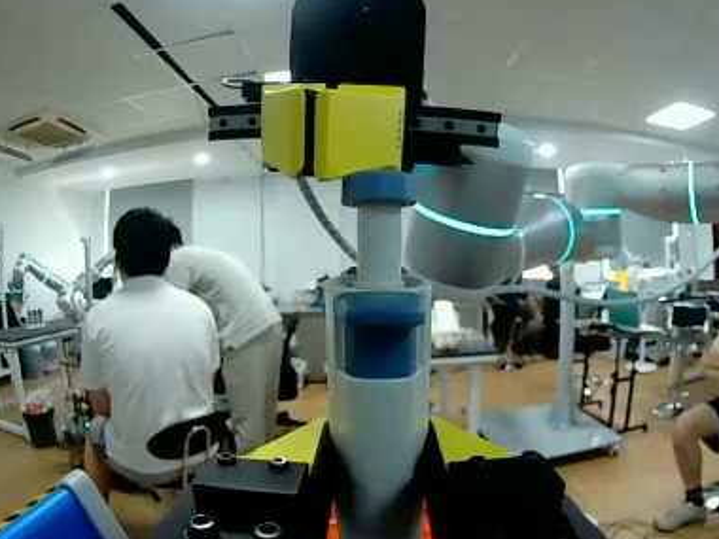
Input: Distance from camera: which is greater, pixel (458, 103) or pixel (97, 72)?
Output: Pixel (458, 103).
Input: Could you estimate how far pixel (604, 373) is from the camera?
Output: ~3.37 meters.
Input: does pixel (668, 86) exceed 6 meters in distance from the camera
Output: No.
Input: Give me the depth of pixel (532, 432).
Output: ~2.22 meters.
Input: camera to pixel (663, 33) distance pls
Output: ~1.73 meters.
